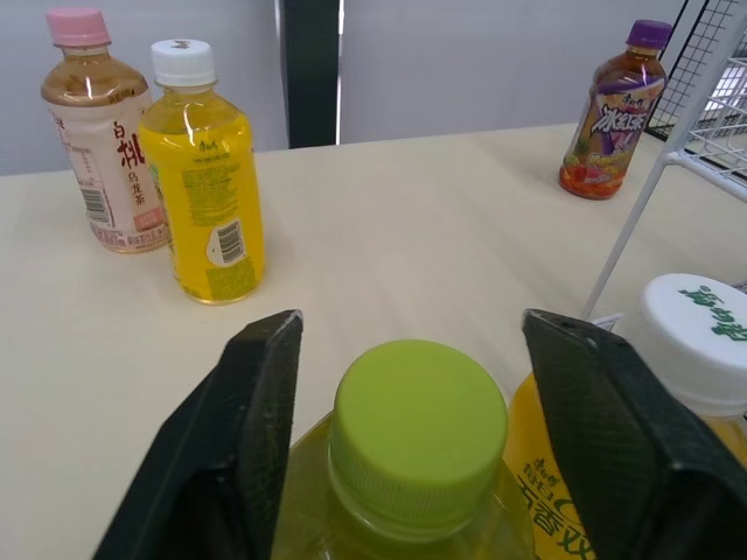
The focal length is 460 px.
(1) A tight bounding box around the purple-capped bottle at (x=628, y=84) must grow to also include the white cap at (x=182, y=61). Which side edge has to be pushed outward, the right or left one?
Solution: Left.
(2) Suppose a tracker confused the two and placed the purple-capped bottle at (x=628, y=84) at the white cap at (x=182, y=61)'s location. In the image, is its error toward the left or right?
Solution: Left.
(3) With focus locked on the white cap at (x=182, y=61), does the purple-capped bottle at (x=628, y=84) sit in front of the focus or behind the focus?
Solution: Behind the focus.
